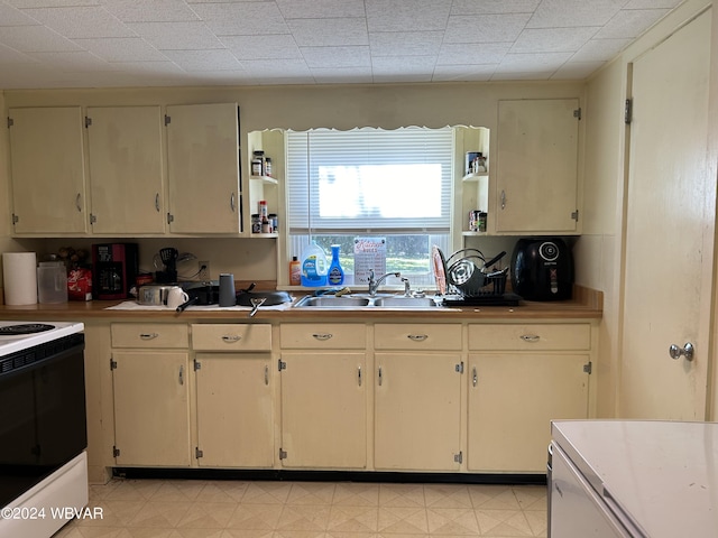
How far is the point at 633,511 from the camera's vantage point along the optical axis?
0.86 meters

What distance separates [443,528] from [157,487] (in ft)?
4.77

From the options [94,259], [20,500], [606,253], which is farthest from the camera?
[94,259]

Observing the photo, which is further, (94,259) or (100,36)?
(94,259)

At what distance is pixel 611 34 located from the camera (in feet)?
6.61

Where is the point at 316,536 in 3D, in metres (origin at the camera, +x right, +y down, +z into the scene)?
(-0.18, 1.15, 2.14)

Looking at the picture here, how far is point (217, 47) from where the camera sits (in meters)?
2.14

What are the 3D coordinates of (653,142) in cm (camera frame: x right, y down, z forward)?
(115, -49, 194)

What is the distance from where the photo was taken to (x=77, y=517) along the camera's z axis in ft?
7.45

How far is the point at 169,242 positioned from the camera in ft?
10.1

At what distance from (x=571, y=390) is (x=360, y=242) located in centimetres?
144

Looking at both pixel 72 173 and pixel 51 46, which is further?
pixel 72 173

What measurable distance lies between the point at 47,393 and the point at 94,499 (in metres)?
0.73

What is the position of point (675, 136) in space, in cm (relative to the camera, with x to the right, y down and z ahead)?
(113, -47, 178)

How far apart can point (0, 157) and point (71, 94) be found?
0.51 metres

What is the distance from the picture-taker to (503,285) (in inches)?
104

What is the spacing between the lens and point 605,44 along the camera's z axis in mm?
2121

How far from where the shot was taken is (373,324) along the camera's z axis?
8.07 feet

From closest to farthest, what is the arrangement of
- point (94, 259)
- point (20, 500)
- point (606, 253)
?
point (20, 500)
point (606, 253)
point (94, 259)

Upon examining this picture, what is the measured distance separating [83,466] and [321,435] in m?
1.10

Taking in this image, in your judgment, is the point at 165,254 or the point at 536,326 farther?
the point at 165,254

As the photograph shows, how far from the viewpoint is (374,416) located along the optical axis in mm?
2490

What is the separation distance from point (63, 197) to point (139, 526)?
69.2 inches
